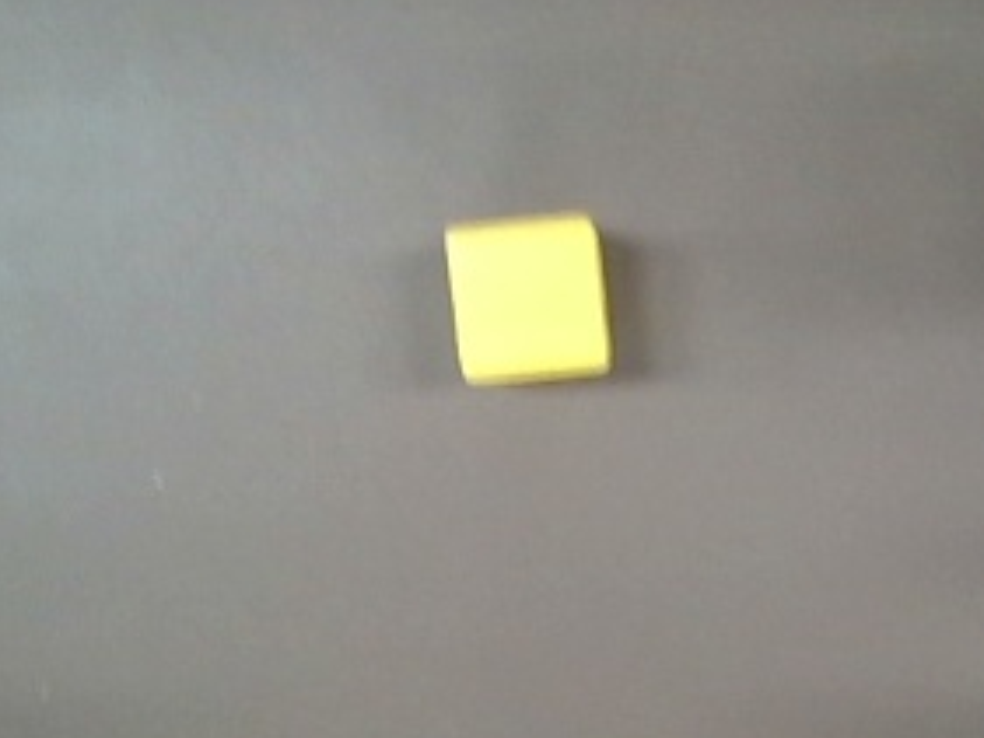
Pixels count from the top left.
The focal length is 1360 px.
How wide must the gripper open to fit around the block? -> approx. 5.1 cm
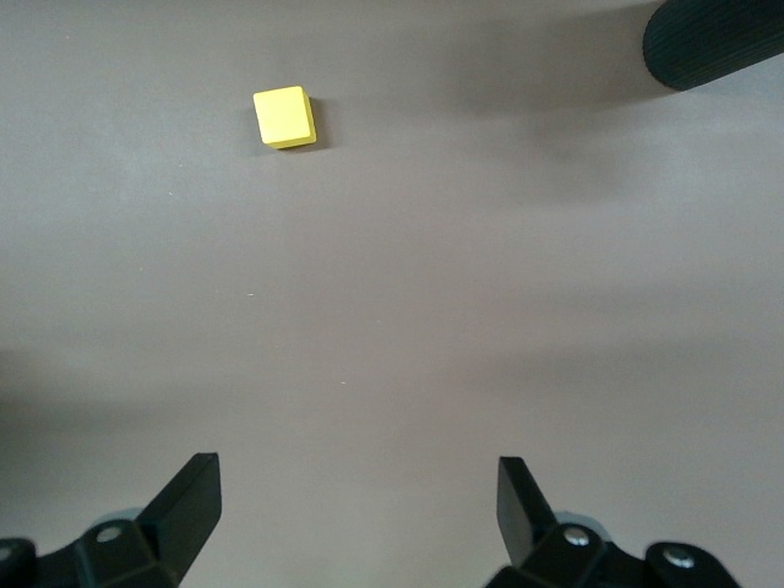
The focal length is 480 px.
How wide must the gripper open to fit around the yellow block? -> approx. 5.5 cm
